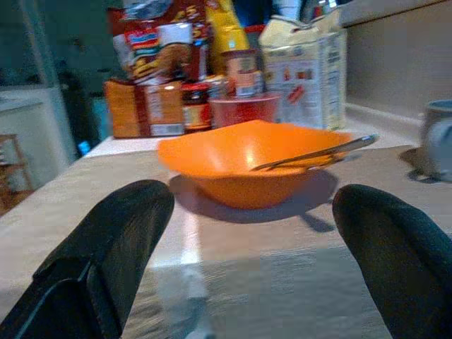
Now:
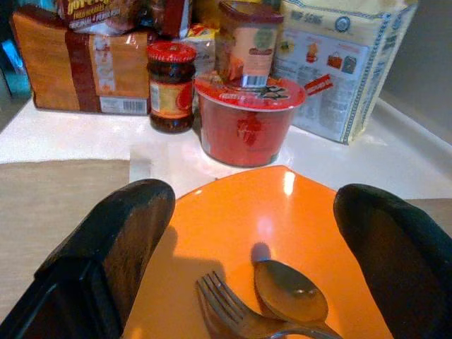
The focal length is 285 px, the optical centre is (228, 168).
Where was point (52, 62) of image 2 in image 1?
[124, 105]
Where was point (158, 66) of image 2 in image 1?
[186, 94]
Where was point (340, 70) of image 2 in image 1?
[305, 79]
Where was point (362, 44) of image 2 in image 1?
[312, 59]
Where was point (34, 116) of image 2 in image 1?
[112, 142]
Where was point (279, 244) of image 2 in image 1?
[257, 157]
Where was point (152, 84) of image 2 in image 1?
[183, 108]
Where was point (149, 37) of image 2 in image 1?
[181, 82]
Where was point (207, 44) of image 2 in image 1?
[218, 82]
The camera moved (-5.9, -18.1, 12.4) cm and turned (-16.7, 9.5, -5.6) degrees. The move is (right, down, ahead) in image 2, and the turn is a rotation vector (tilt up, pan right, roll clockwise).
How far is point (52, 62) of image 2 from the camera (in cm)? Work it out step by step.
Match in image 1: (124, 105)
Lens distortion: small
Without the rotation = (124, 105) rotated by (16.7, -9.5, 5.6) degrees = (61, -17)
Parallax in y = -17 - 62 = -79 px
Pixels from centre = -17 - 168 = -185 px
Depth = (focal length * move down - pixels from centre * move ahead) / parallax = (285 * (-18.1) - (-185) * 12.4) / (-79) = (-5158.5 - (-2294)) / (-79) = -2864.5 / (-79) = 36.3 cm
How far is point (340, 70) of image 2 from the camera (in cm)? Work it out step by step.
Match in image 1: (305, 79)
Lens distortion: small
Without the rotation = (305, 79) rotated by (16.7, -9.5, 5.6) degrees = (277, -12)
Parallax in y = -12 - 70 = -82 px
Pixels from centre = -12 - 168 = -180 px
Depth = (focal length * move down - pixels from centre * move ahead) / parallax = (285 * (-18.1) - (-180) * 12.4) / (-82) = (-5158.5 - (-2232)) / (-82) = -2926.5 / (-82) = 35.7 cm
